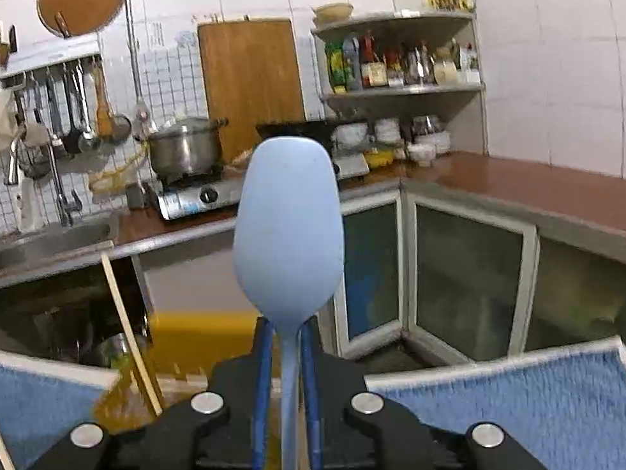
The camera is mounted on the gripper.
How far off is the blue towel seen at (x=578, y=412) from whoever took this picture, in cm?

about 28.9 cm

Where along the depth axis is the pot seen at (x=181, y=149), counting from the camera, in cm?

about 118.9 cm

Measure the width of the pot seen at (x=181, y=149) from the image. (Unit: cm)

about 23.7 cm

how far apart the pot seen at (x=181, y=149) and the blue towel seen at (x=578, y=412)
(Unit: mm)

about 1178 mm

